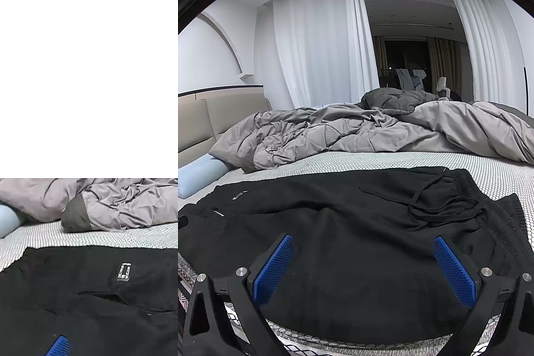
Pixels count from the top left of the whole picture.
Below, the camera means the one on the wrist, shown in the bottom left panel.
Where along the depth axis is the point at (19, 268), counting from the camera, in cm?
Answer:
Around 44 centimetres.
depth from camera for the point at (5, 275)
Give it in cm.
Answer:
Around 41 centimetres.
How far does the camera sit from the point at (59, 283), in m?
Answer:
Around 0.37 metres.
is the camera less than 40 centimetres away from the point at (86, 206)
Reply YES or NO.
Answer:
NO.
